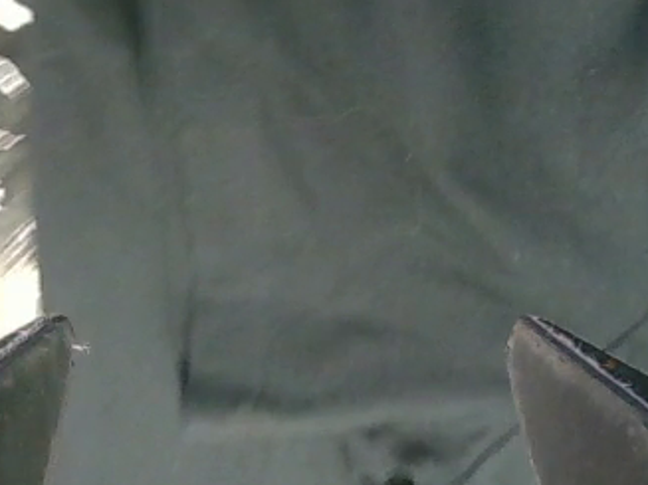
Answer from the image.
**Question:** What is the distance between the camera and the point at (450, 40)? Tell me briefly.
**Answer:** Around 19.8 centimeters.

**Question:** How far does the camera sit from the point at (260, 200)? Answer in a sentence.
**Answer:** It's about 22.1 centimeters away.

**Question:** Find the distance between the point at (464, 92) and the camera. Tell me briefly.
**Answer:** 20.4 centimeters.

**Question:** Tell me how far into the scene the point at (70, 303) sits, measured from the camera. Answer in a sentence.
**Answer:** It's roughly 23.9 centimeters from the lens.

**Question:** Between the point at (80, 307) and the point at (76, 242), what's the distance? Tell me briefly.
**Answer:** Roughly 2.3 centimeters in a straight line.

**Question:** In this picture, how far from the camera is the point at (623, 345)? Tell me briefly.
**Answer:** Somewhere near 24.2 centimeters.

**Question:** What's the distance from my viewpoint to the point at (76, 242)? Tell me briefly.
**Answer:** About 22.9 centimeters from the camera.

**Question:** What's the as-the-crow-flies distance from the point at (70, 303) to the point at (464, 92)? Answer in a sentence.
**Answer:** The distance is about 13.4 centimeters.

